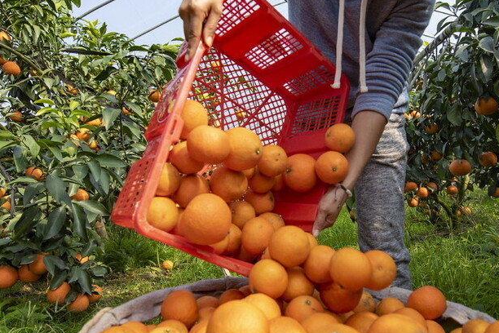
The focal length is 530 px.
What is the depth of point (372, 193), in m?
0.978
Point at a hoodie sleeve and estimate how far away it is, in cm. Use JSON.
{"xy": [396, 45], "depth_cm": 89.8}
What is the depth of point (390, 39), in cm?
89.7
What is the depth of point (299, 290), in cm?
69.5
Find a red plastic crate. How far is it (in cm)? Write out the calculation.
Position in the image: (247, 98)
Edge pixels: (159, 238), (293, 27)
Apparent span = sqrt((293 - 159)^2 + (238 - 27)^2) = 250 px
Actual span ≈ 43.0 cm
Distance = focal length * actual span / apparent span = 530 * 43.0 / 250 = 91.2 cm
